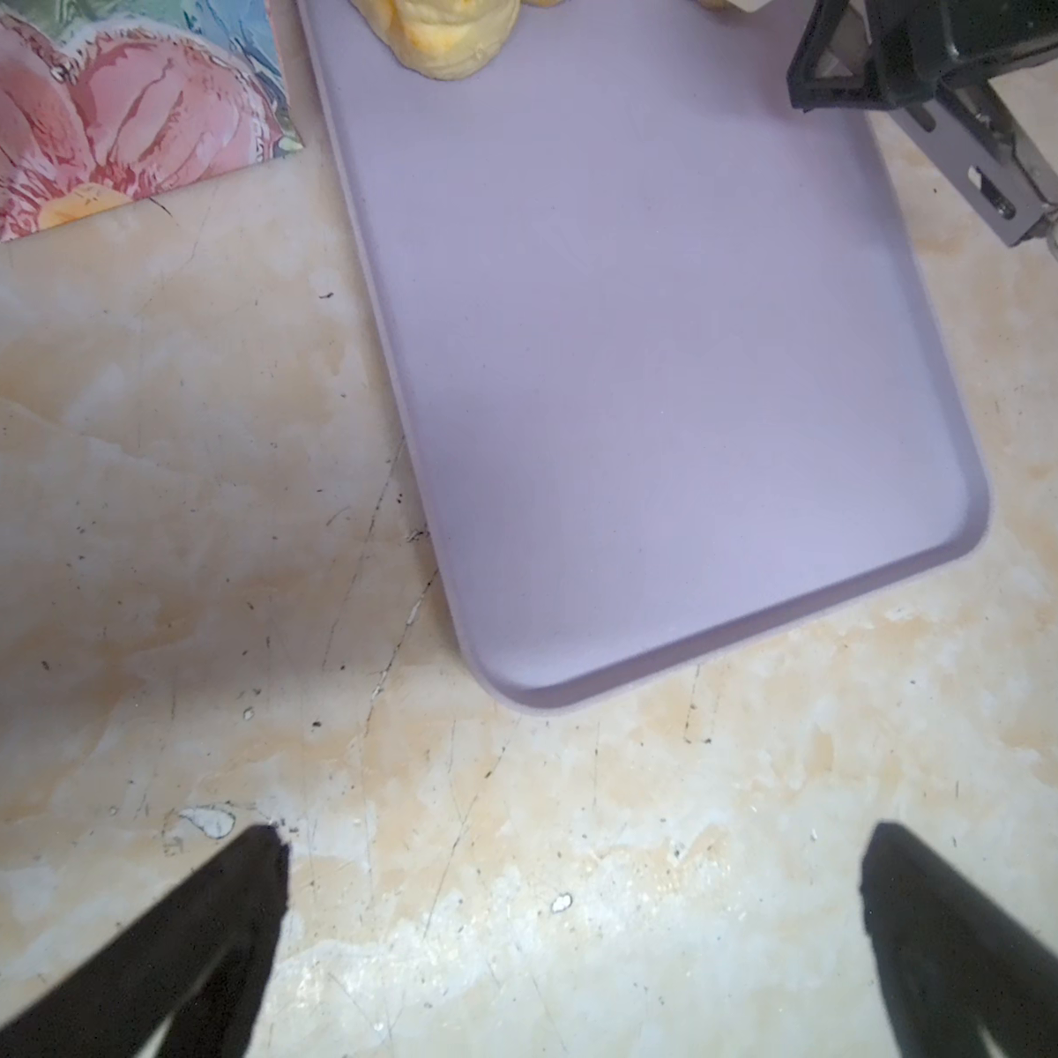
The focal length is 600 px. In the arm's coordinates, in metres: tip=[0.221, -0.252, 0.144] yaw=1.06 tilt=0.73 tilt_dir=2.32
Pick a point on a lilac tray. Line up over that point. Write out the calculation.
Lilac tray: pixel (692, 443)
Where the gripper would land: (469, 751)
Error right in the picture ~ 0.094 m
Error up in the picture ~ 0.119 m
Picture right, in the arm's axes = (cos(yaw), sin(yaw)) = (cos(1.06), sin(1.06)) = (0.489, 0.872)
Picture up, in the arm's axes = (-sin(yaw), cos(yaw)) = (-0.872, 0.489)
Move = error right * picture right + error up * picture up = 0.094 * (0.489, 0.872) + 0.119 * (-0.872, 0.489) = (-0.058, 0.140) m
Goal = tip + move = (0.221, -0.252) + (-0.058, 0.140) = (0.163, -0.112) m
Length of the move = sqrt((-0.058)**2 + 0.140**2) = 0.152 m
Lined up before moving (within 0.02 m)? 0.152 >= 0.02, so no
